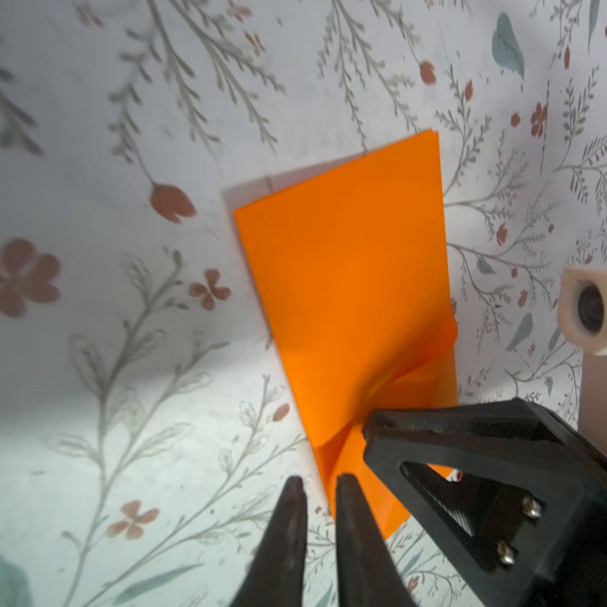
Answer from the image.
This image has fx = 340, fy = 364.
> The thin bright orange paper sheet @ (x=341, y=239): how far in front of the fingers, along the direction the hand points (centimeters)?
Approx. 6.5 cm.
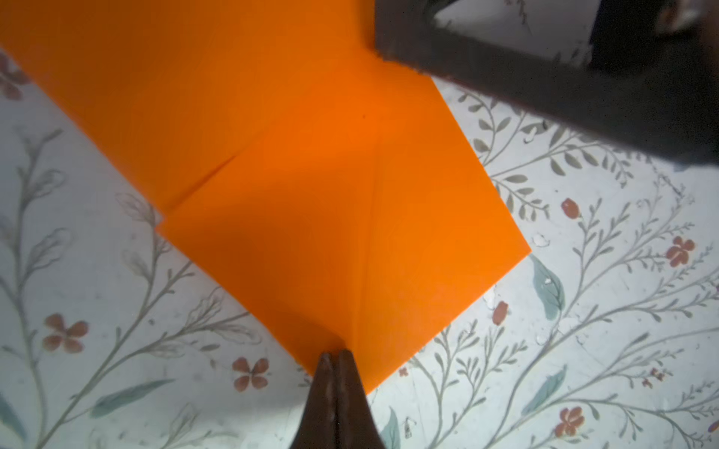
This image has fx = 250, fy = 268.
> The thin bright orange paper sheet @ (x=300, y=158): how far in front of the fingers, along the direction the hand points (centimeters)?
Approx. 2.4 cm.
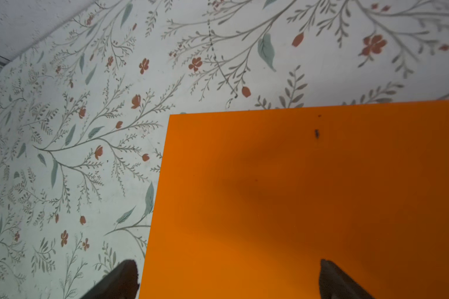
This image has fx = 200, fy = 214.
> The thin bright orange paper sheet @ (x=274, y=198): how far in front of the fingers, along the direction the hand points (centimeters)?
Approx. 4.6 cm.
